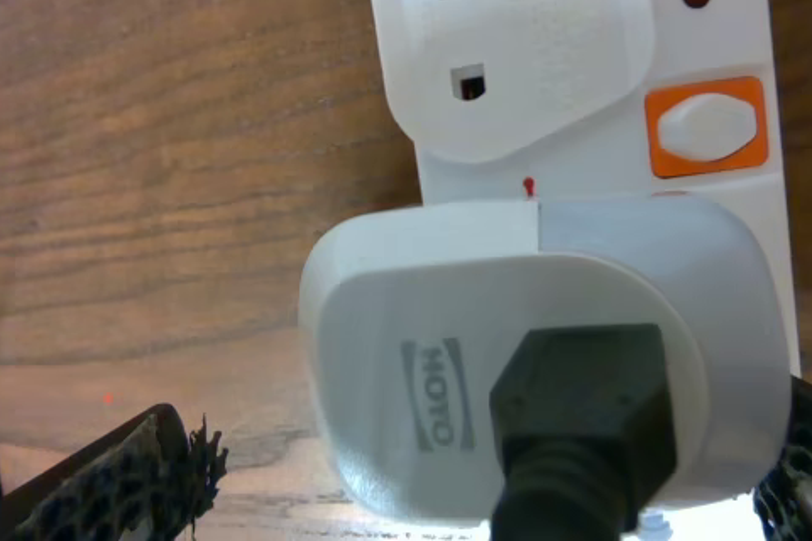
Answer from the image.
Q: What distance along the pointing axis separates the jaws from the white adapter at [574, 43] (cm)? Use a full sentence.
A: Along where the gripper points, the separation between its tips and the white adapter at [574, 43] is 2.6 centimeters.
Q: Quick one: lateral offset from the jaws to the white adapter at [574, 43] (cm)? Use a full sentence.
A: The lateral shift required before the jaws line up with the white adapter at [574, 43] is 2.2 centimeters right.
Q: How much up-down offset separates the white adapter at [574, 43] from the TCP's approach line in the tool frame (cm)? Use a full sentence.
A: The up/down move of the end effector in its own frame that lines it up with the white adapter at [574, 43] is 6.2 centimeters up.
